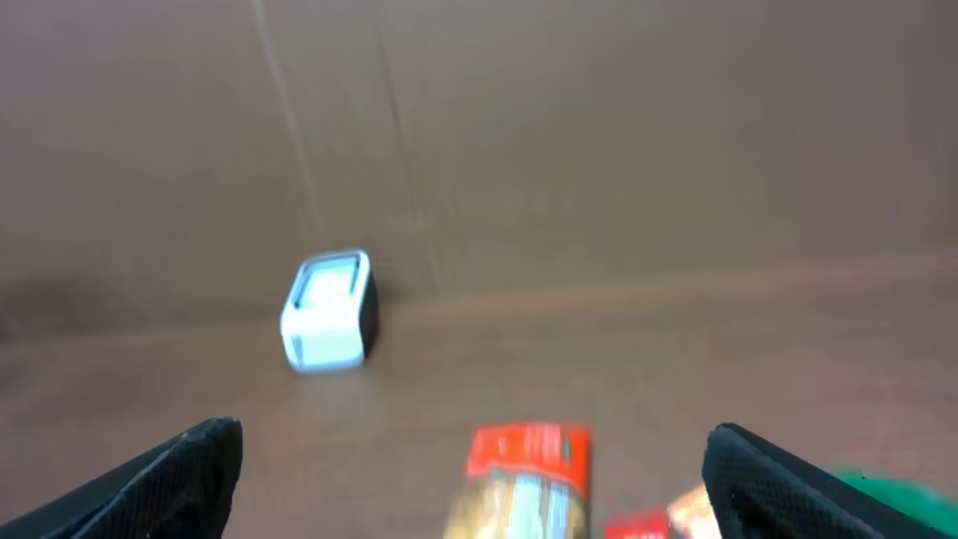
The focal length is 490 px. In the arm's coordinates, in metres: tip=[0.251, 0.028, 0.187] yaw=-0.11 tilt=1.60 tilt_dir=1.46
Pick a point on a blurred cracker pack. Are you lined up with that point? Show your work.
Blurred cracker pack: pixel (524, 476)
Where the gripper would land, going straight down: below the image
Offset right in the image ~ 0.000 m
Offset up in the image ~ 0.149 m
Image right, in the arm's axes = (cos(yaw), sin(yaw)) = (cos(-0.11), sin(-0.11)) = (0.994, -0.110)
Image up, in the arm's axes = (-sin(yaw), cos(yaw)) = (0.110, 0.994)
Move = offset right * image right + offset up * image up = 0.000 * (0.994, -0.110) + 0.149 * (0.110, 0.994) = (0.016, 0.148) m
Goal = tip + move = (0.251, 0.028) + (0.016, 0.148) = (0.267, 0.176) m
Distance to move = sqrt(0.016**2 + 0.148**2) = 0.149 m
Lined up (within 0.02 m)? 0.149 >= 0.02, so no
